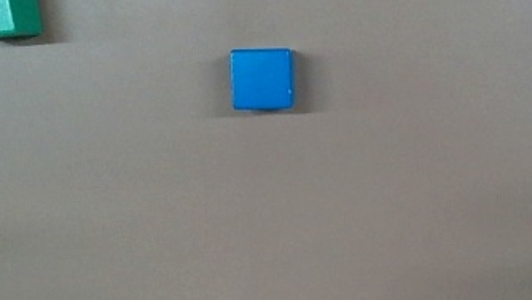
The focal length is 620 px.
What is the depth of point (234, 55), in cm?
50.5
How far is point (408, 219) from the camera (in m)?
0.58
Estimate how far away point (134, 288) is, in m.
0.60
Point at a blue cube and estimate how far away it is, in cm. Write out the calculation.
Position in the image: (258, 72)
Edge pixels: (231, 78), (292, 78)
Size in the image = 292 - 231 = 61 px
Actual size ≈ 5.0 cm
Depth = focal length · actual size / size in the image = 620 · 5.0 / 61 = 50.8 cm
